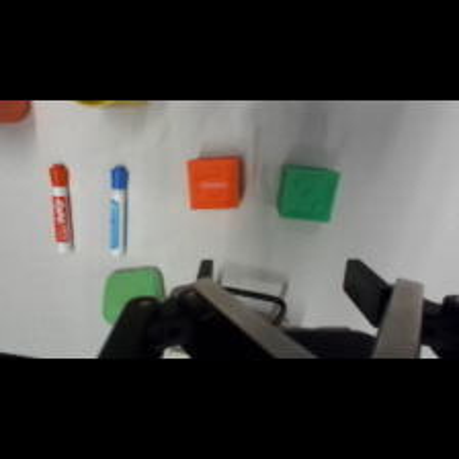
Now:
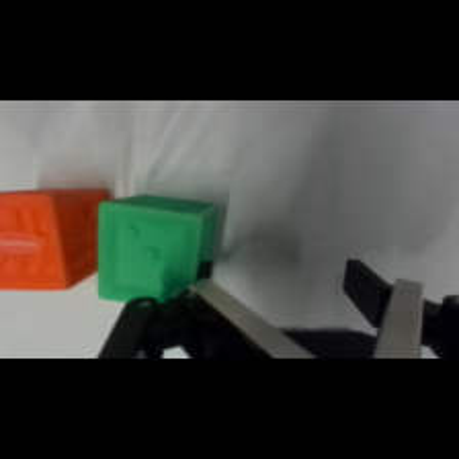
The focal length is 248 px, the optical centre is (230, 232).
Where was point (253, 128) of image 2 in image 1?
[327, 121]
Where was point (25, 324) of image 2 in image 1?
[183, 238]
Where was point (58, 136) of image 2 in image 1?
[213, 127]
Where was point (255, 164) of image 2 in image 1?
[326, 142]
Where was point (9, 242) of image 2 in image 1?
[212, 184]
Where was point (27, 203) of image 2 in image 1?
[223, 164]
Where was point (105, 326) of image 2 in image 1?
[231, 238]
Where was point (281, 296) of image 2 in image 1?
[336, 218]
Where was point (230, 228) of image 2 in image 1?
hidden
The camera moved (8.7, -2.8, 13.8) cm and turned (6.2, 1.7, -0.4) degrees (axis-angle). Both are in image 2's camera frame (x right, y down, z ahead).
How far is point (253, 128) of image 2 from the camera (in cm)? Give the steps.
Match in image 1: (327, 121)
Lens distortion: small
Without the rotation = (327, 121) rotated by (-6.2, -1.7, 0.4) degrees = (316, 153)
Parallax in x = 316 - 253 = 63 px
Pixels from centre = 316 - 230 = 86 px
Depth = (focal length * move right - pixels from centre * move ahead) / parallax = (248 * 8.7 - 86 * 13.8) / 63 = (2157.6 - 1186.8) / 63 = 970.8 / 63 = 15.4 cm
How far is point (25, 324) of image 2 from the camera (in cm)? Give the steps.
Match in image 1: (183, 238)
Lens distortion: small
Without the rotation = (183, 238) rotated by (-6.2, -1.7, 0.4) degrees = (175, 265)
Parallax in x = 175 - 25 = 150 px
Pixels from centre = 175 - 230 = -55 px
Depth = (focal length * move right - pixels from centre * move ahead) / parallax = (248 * 8.7 - (-55) * 13.8) / 150 = (2157.6 - (-759)) / 150 = 2916.6 / 150 = 19.4 cm
